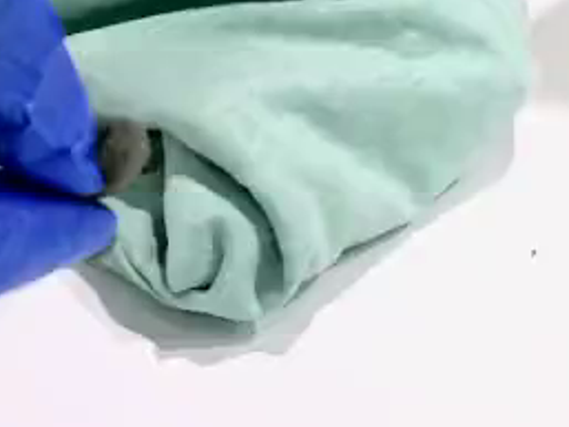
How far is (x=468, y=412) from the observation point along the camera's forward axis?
0.454 feet

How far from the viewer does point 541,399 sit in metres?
0.140

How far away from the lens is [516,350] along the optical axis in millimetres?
149

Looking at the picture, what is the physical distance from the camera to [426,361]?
0.147 m

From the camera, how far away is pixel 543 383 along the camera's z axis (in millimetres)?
143

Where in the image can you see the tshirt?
[319,109]
